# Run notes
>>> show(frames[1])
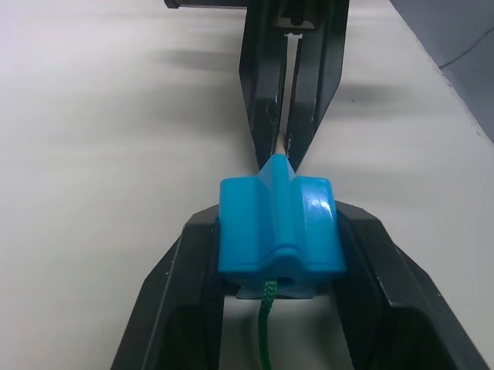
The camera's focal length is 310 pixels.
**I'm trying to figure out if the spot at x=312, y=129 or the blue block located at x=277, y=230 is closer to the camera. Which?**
blue block located at x=277, y=230

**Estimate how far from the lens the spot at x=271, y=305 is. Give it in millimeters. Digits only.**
85

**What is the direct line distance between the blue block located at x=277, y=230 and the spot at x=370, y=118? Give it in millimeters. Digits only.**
82

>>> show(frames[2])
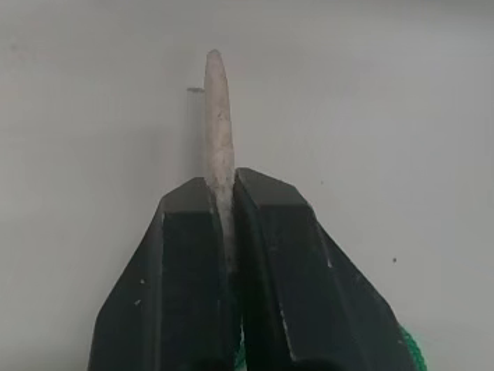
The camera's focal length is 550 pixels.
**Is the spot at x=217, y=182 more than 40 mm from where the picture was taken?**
yes

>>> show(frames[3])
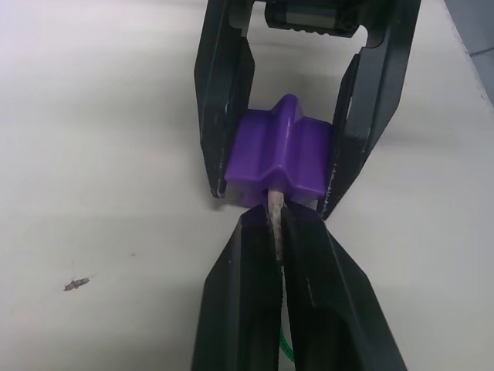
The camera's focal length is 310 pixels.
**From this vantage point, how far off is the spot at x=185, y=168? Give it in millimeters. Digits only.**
114

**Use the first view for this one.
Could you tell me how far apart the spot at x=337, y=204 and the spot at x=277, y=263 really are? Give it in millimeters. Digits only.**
27

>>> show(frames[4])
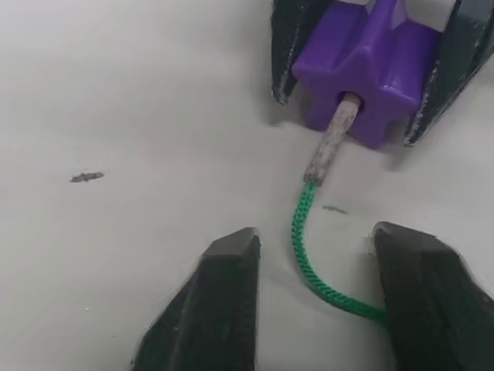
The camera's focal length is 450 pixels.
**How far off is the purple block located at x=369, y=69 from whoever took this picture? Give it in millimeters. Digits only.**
99

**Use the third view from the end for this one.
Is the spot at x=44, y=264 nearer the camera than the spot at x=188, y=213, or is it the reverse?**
spot at x=188, y=213

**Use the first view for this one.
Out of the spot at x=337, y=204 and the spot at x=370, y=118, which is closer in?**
spot at x=337, y=204

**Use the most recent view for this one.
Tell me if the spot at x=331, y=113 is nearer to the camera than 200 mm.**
yes

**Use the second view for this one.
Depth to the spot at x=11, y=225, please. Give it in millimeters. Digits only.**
103

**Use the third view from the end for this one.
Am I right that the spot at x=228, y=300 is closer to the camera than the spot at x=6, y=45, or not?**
yes

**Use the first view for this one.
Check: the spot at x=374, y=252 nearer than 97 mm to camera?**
yes

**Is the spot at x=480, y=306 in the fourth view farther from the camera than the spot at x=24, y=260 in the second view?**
no

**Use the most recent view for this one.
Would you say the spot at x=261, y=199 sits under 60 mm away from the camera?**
no

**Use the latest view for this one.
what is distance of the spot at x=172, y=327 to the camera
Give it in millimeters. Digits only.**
69

